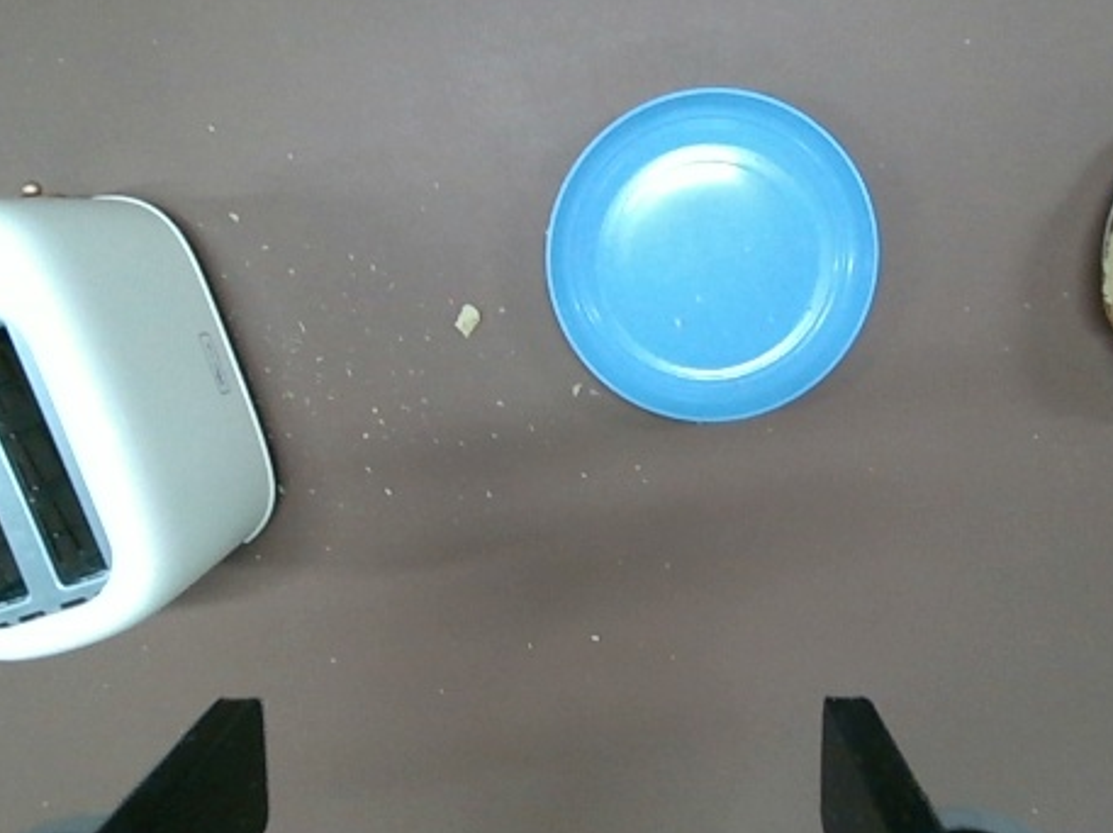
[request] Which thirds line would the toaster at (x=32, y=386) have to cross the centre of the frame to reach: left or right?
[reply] Right.
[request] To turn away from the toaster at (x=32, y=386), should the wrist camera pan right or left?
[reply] Right.
